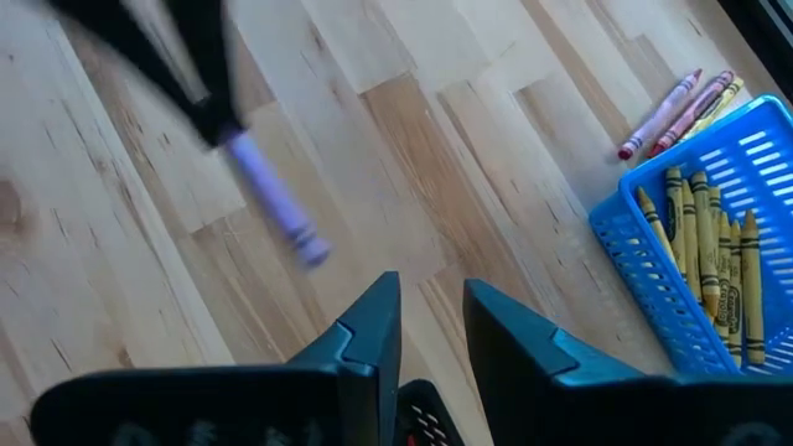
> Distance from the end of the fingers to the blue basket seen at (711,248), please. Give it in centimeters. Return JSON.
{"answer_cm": 22.4}
